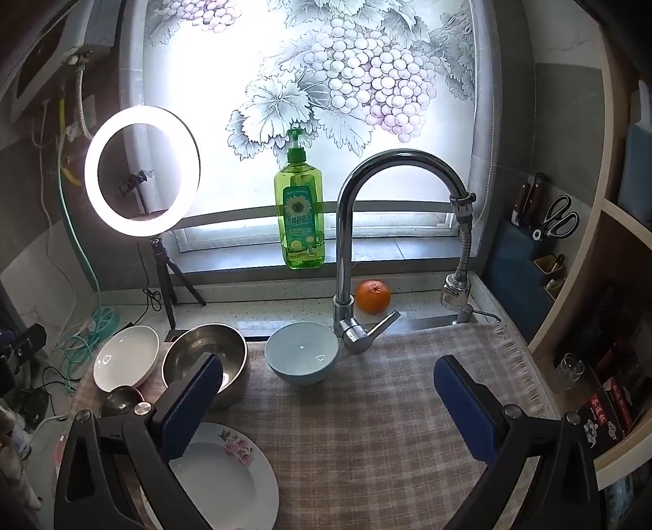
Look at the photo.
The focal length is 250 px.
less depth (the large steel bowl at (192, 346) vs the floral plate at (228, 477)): the floral plate
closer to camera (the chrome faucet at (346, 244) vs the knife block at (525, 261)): the chrome faucet
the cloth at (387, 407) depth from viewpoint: 33.4 cm
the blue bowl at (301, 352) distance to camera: 39.4 cm
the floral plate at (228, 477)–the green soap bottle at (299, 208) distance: 45.3 cm
